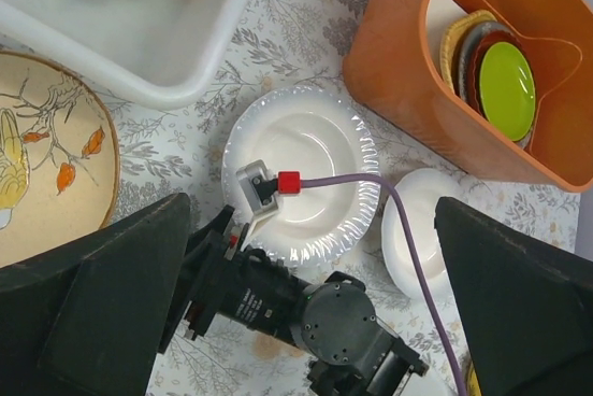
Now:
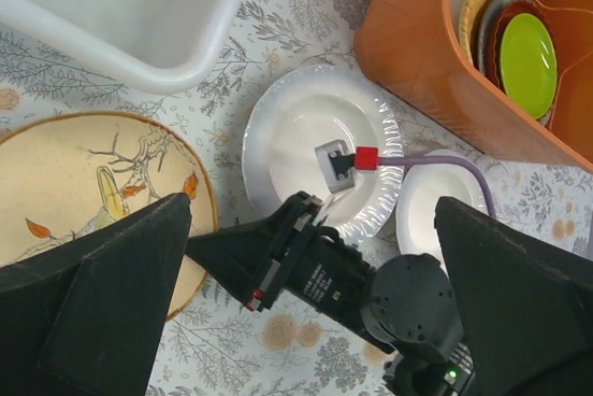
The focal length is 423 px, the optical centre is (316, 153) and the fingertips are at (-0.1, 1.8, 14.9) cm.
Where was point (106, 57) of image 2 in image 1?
[114, 76]
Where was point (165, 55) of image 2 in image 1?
[167, 75]
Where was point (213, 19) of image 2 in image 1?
[210, 44]
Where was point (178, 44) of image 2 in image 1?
[179, 66]
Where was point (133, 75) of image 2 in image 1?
[137, 92]
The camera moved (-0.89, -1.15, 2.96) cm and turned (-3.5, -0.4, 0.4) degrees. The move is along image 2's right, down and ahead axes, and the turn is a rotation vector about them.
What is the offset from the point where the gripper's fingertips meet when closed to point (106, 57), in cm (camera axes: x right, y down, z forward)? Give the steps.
Same point in image 1: (114, 76)
Lens distortion: small
Corrected for the turn = (114, 76) rotated by (3.5, 0.4, -0.4) degrees = (114, 51)
Shift in x = 114 - 106 = 8 px, too small to triangulate
Estimated depth ≈ 27.0 cm
Right of the camera = (x - centre x) * depth / focal length = (106 - 316) * 27.0 / 423 = -13.4 cm
Down from the camera = (y - centre y) * depth / focal length = (57 - 153) * 27.0 / 423 = -6.1 cm
From the fingertips = (right, down, depth) - fingertips = (-13.4, -6.1, 27.0) - (-0.1, 1.8, 14.9) = (-13.3, -7.9, 12.1) cm
Would the fingertips close on that exact spot? no
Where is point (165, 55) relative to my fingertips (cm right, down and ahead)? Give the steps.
Same point in image 1: (167, 75)
Lens distortion: small
Corrected for the turn = (167, 75) rotated by (3.5, 0.4, -0.4) degrees = (168, 49)
Shift in y = 49 - 55 = -6 px, too small to triangulate
Estimated depth ≈ 35.6 cm
Right of the camera = (x - centre x) * depth / focal length = (165 - 316) * 35.6 / 423 = -12.7 cm
Down from the camera = (y - centre y) * depth / focal length = (55 - 153) * 35.6 / 423 = -8.2 cm
From the fingertips = (right, down, depth) - fingertips = (-12.7, -8.2, 35.6) - (-0.1, 1.8, 14.9) = (-12.6, -10.0, 20.7) cm
Would the fingertips close on that exact spot? no
